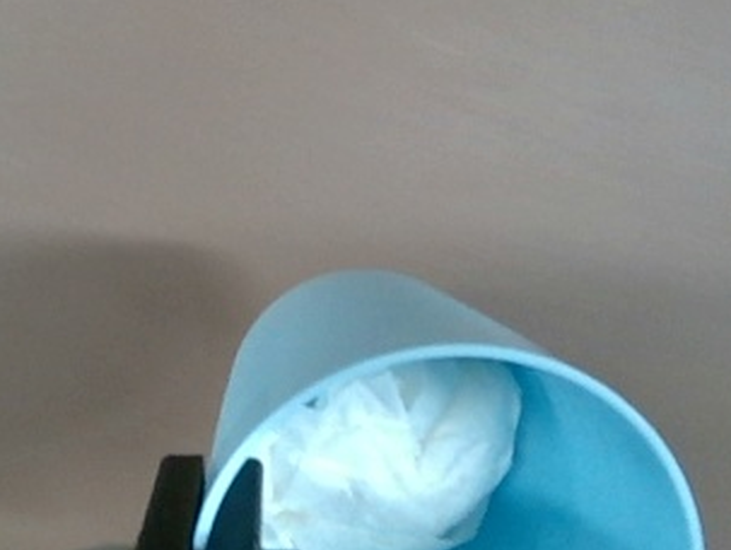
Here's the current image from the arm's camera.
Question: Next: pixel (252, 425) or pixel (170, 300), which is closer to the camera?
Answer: Pixel (252, 425).

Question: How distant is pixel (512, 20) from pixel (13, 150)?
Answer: 0.160 m.

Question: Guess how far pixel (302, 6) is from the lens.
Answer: 0.279 m.

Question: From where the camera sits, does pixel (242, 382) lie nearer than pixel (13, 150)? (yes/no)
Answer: Yes.

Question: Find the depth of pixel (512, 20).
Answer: 0.297 m.

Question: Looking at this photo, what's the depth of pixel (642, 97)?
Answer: 0.313 m.

